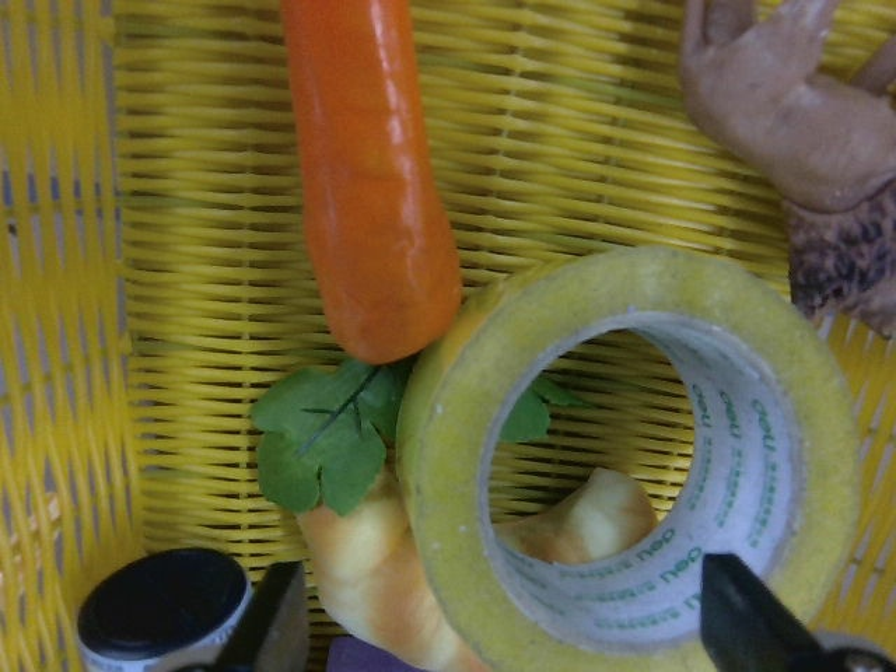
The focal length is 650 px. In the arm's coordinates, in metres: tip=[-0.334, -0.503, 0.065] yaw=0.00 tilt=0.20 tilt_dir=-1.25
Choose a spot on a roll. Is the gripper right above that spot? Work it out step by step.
Roll: pixel (770, 493)
Where the gripper would land: (498, 570)
Gap right in the image ≈ 0.071 m
Gap up in the image ≈ 0.013 m
Image right, in the arm's axes = (cos(yaw), sin(yaw)) = (cos(0.00), sin(0.00)) = (1.000, 0.000)
Image up, in the arm's axes = (-sin(yaw), cos(yaw)) = (0.000, 1.000)
Move = gap right × image right + gap up × image up = 0.071 × (1.000, 0.000) + 0.013 × (0.000, 1.000) = (0.071, 0.013) m
New position = tip + move = (-0.334, -0.503) + (0.071, 0.013) = (-0.263, -0.490) m
Length of the move = √(0.071² + 0.013²) = 0.072 m
Lined up (within 0.02 m)? 0.072 ≥ 0.02, so no
